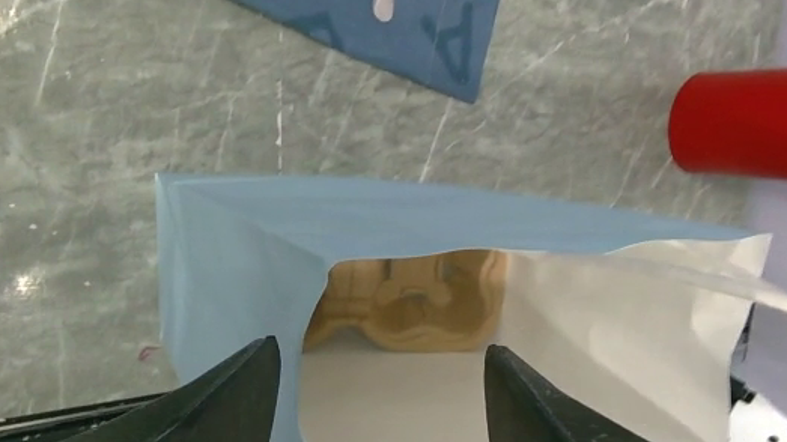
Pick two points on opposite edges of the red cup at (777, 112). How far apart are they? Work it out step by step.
True size ≈ 10.1 cm
Opposite edges: (777, 69), (777, 178)
Size in pixels = 178 - 69 = 109 px
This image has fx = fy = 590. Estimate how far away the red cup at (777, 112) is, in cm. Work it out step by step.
Distance = focal length · true size / size in pixels = 590 · 10.1 / 109 = 54.7 cm
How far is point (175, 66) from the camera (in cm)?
35.8
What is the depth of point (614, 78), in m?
0.554
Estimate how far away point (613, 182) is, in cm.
58.6
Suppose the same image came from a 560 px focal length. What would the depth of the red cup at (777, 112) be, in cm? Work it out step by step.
Distance = focal length · true size / size in pixels = 560 · 10.1 / 109 = 51.9 cm
